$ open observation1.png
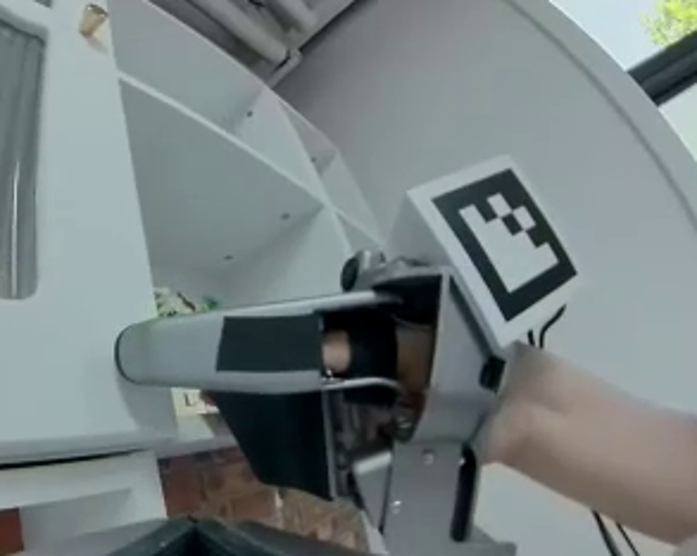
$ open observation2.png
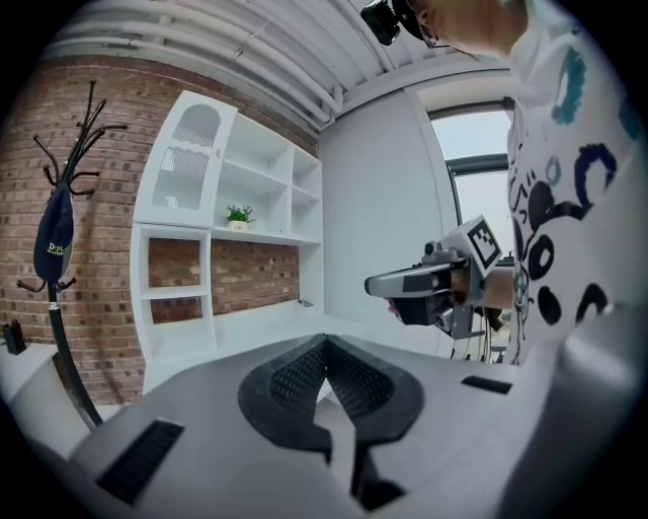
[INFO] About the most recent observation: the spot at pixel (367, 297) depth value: 1169 millimetres
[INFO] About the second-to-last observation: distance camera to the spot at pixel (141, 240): 170 millimetres
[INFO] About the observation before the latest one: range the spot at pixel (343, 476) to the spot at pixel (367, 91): 1446 millimetres
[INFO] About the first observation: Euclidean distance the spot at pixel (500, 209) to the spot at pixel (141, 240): 167 millimetres
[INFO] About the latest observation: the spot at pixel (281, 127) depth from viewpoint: 1157 millimetres
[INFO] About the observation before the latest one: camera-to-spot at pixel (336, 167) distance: 966 millimetres
